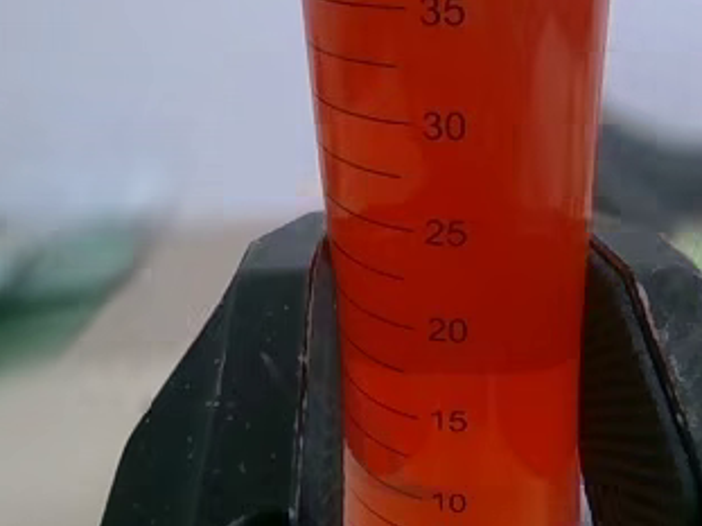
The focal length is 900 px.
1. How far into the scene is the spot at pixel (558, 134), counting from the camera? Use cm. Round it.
8
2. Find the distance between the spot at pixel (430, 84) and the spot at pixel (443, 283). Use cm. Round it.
2
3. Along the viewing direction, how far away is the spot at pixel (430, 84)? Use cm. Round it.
7
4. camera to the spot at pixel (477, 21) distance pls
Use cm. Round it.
7
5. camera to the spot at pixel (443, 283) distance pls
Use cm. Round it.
8
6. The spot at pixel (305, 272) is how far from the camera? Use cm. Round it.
8
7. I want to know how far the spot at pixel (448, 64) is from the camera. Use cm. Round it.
7
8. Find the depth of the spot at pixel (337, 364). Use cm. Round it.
9
